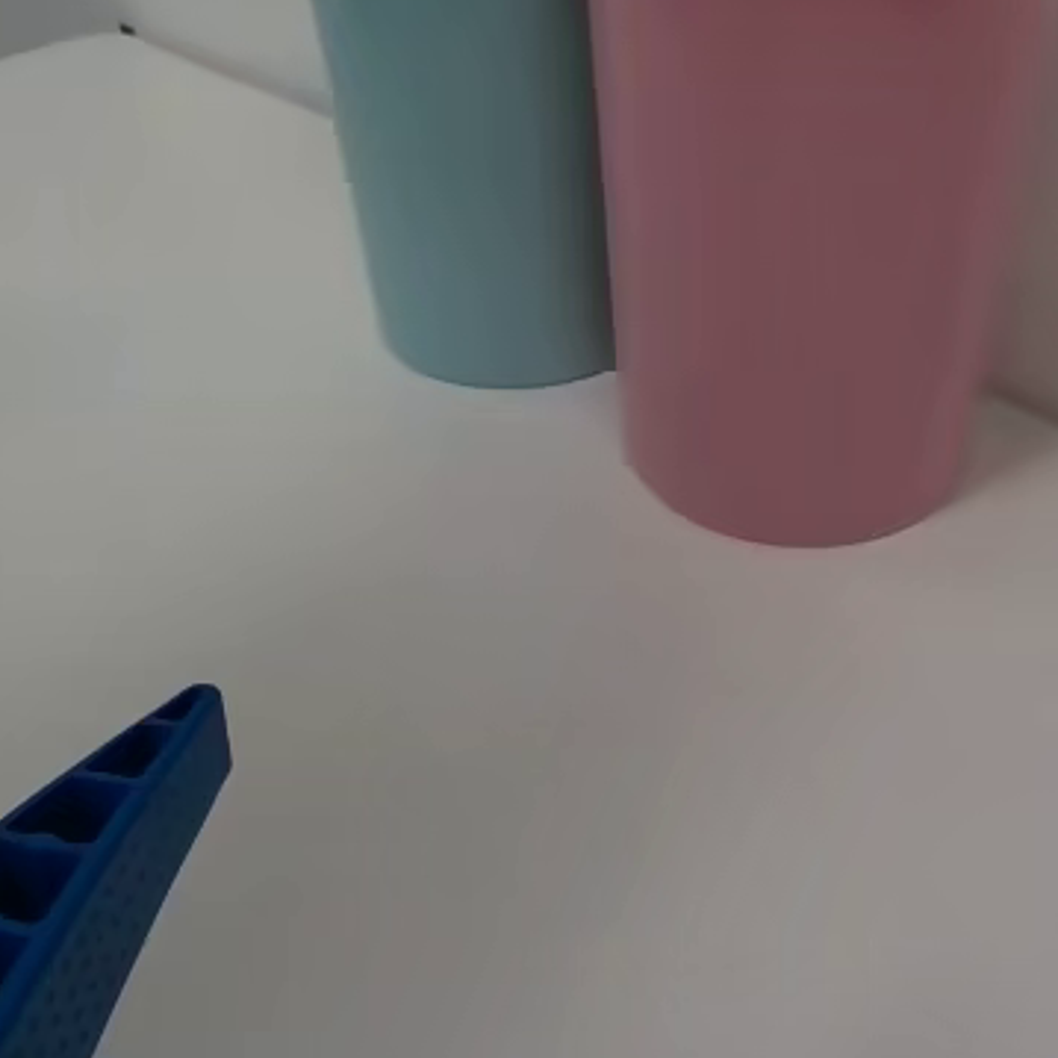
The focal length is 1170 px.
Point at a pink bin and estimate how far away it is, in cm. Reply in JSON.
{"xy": [811, 139], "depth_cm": 35.1}
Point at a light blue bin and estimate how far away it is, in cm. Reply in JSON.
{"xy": [449, 1], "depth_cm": 43.2}
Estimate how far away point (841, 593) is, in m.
0.42
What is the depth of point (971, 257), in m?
0.40
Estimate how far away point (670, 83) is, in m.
0.36
